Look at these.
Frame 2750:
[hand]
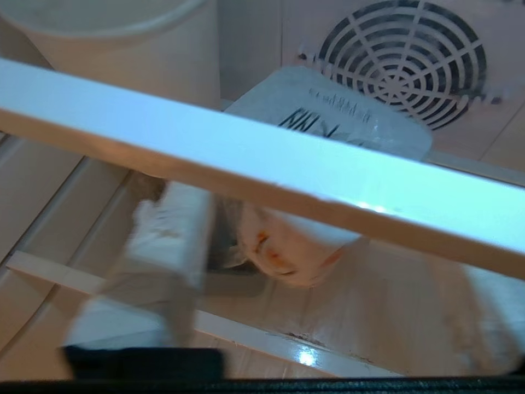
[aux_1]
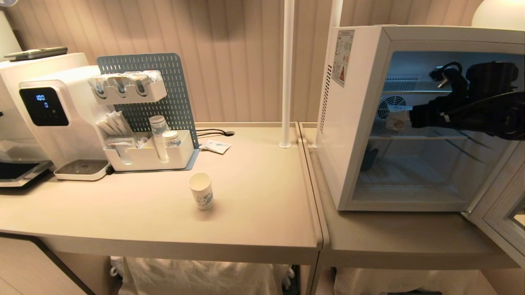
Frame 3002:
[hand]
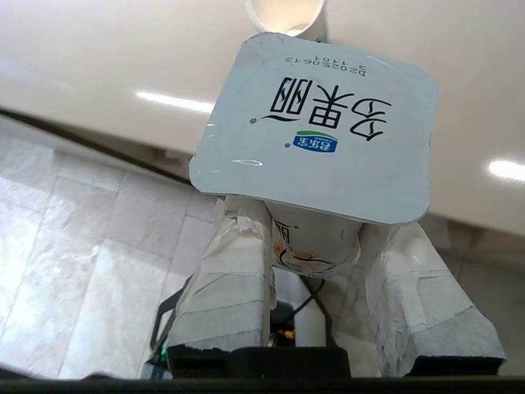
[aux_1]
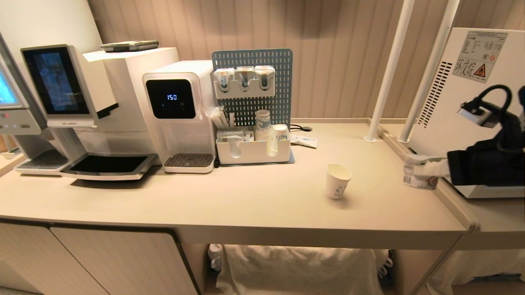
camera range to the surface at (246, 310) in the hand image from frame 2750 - 30.0 cm
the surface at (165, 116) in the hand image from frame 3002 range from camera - 41.0 cm
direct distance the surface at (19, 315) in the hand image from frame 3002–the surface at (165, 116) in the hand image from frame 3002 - 163.6 cm
